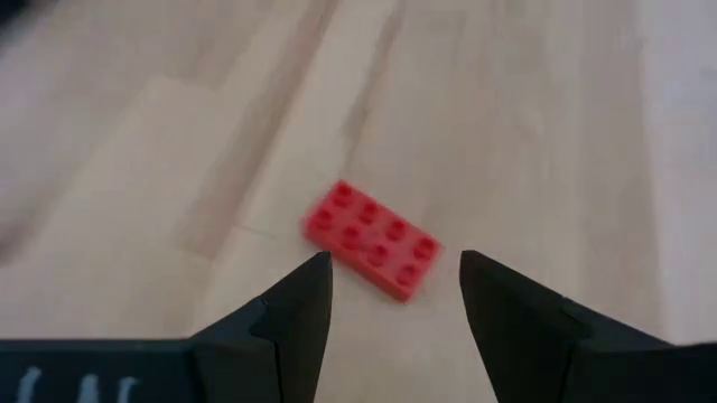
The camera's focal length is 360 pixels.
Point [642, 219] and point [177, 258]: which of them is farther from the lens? Point [642, 219] sits farther back.
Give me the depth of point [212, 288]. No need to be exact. I'd estimate 178 millimetres.
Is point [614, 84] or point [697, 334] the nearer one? Going with point [697, 334].
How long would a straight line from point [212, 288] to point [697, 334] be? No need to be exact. Approximately 253 millimetres.
